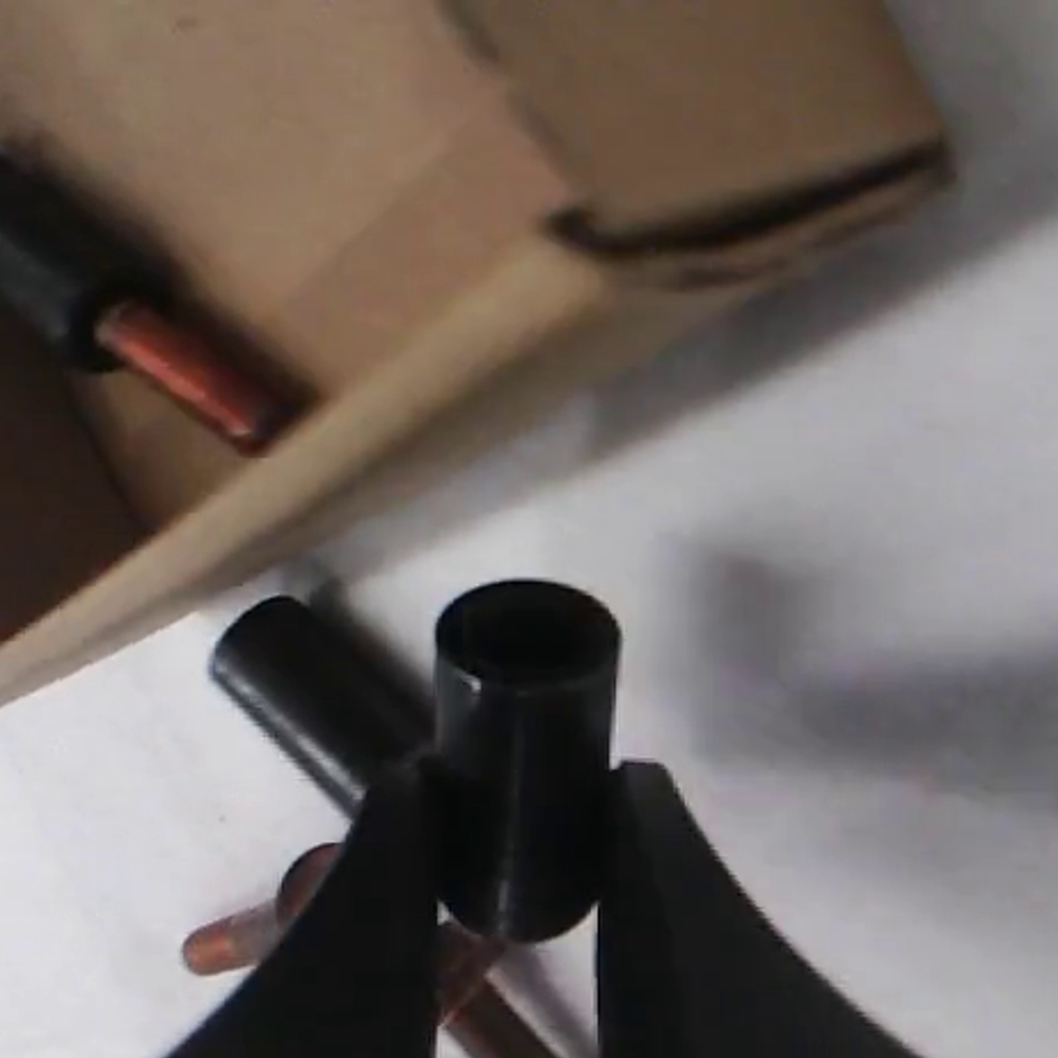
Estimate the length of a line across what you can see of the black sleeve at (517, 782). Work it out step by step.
Physical span ≈ 3.6 cm
Edge pixels: (506, 942), (532, 579)
Span in the image = √((532 − 506)² + (942 − 579)²) = 364 px
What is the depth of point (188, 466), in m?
0.18
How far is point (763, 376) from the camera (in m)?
0.12
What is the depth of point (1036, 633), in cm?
11.1
